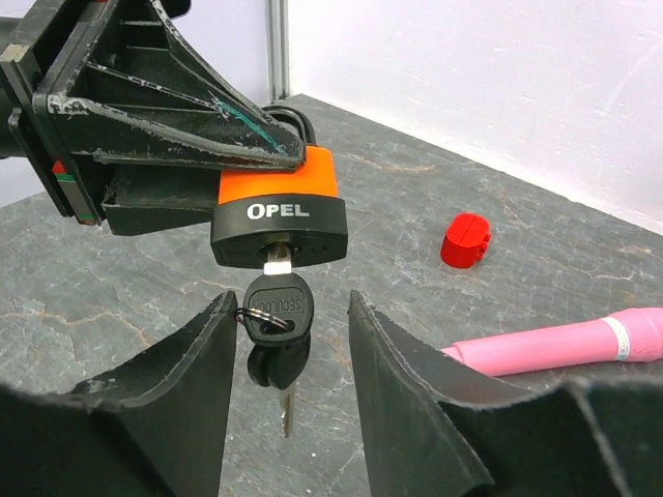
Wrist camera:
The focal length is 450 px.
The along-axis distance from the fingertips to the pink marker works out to 9.6 centimetres.
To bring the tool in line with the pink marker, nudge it right.
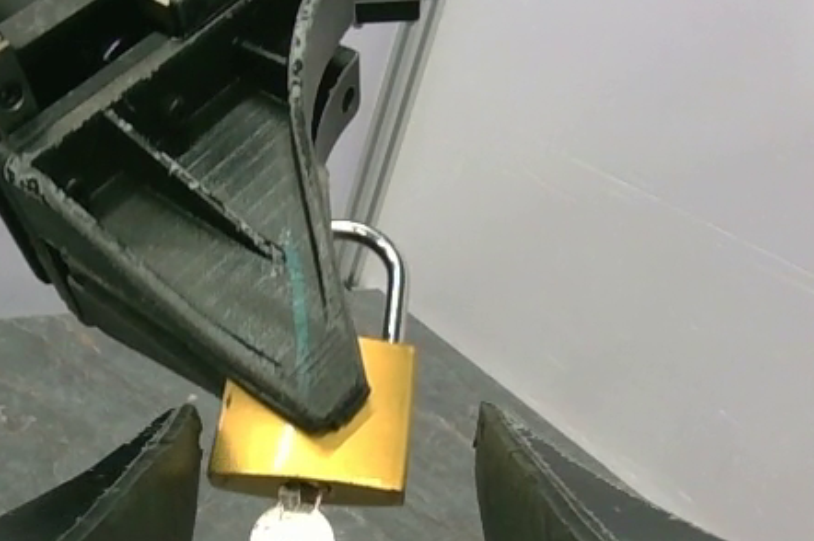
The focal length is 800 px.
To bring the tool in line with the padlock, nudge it left.
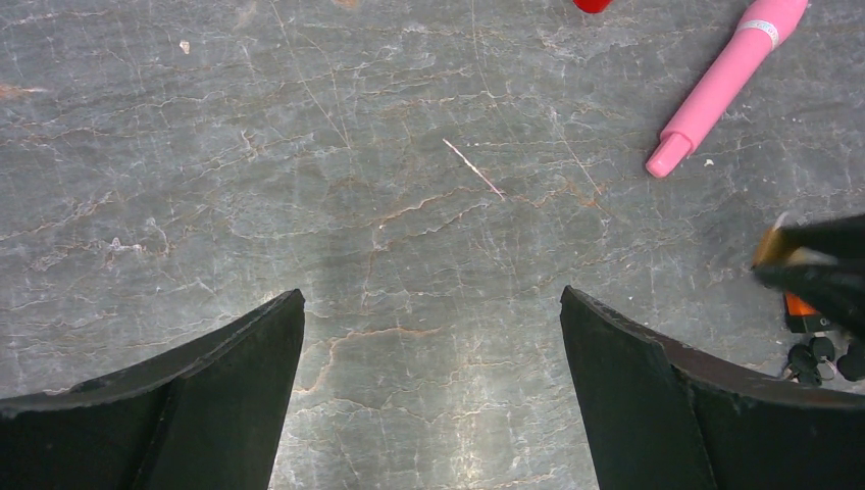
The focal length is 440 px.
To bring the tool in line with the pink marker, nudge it right.
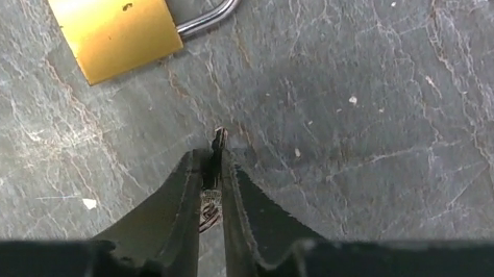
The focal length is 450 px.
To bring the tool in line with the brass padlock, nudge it left.
